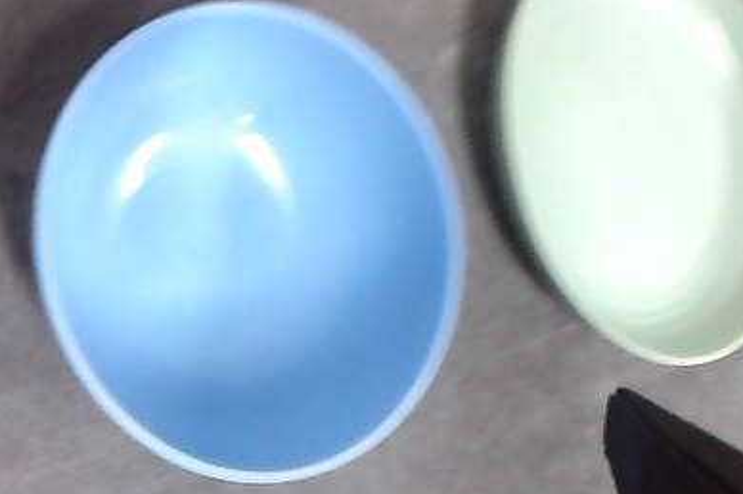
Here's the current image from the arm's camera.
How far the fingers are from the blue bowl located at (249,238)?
~180mm
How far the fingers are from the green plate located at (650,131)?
~342mm
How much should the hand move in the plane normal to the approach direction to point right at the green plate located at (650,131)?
170mm right, then 38mm down
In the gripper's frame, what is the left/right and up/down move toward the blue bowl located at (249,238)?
14mm left, then 44mm down
